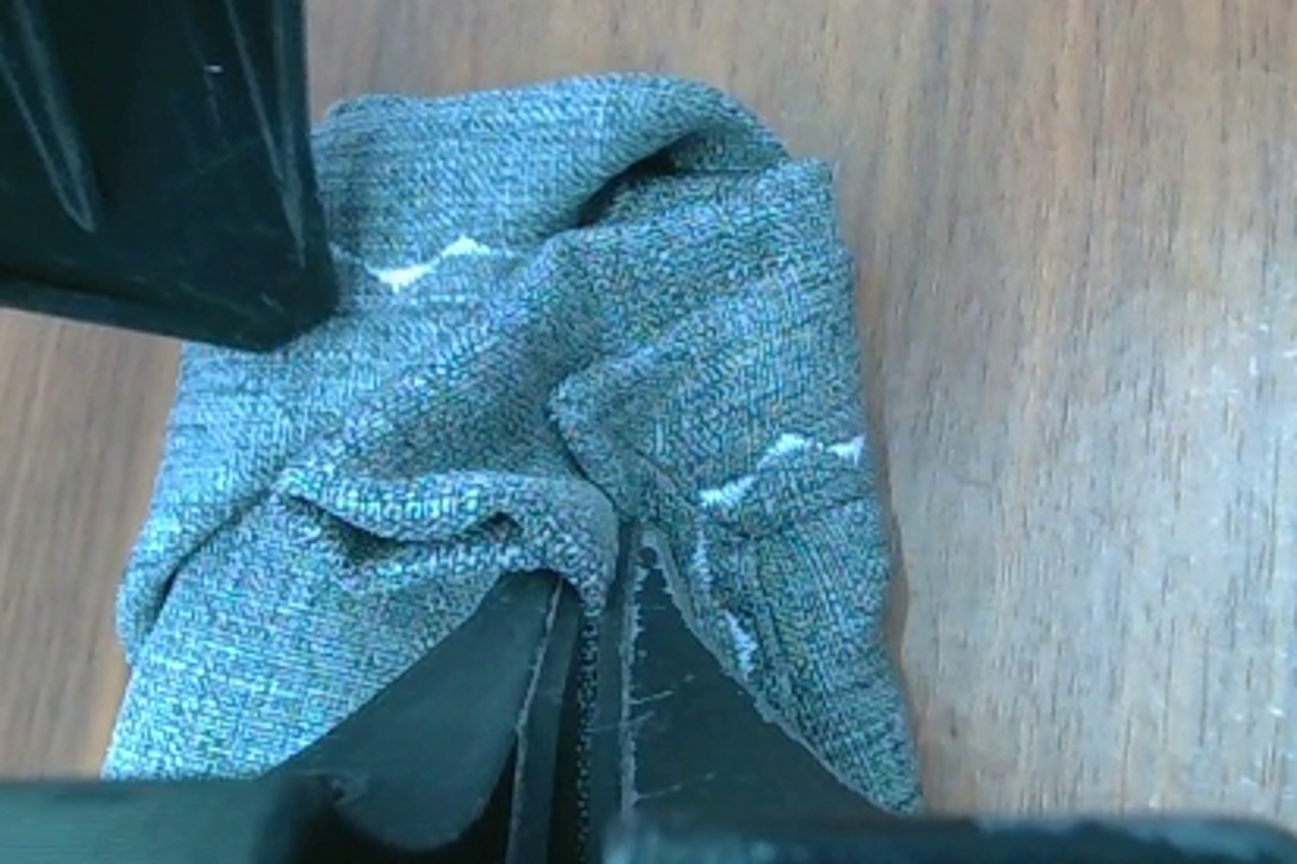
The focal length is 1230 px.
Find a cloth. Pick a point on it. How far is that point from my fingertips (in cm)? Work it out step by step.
Where the fingertips would meet: pixel (605, 555), depth ~ 14.8 cm
Cloth: pixel (595, 325), depth ~ 15.8 cm
Ahead = object depth - fingertip depth = 15.8 - 14.8 = 1.0 cm
Right of the fingertips ~ -0.2 cm
Down from the fingertips ~ -2.8 cm
Straight-line distance = sqrt(ahead**2 + right**2 + down**2) = sqrt(1.0**2 + (-0.2)**2 + (-2.8)**2) = 3.0 cm
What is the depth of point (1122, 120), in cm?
16.5
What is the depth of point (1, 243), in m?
0.11
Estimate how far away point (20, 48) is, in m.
0.10
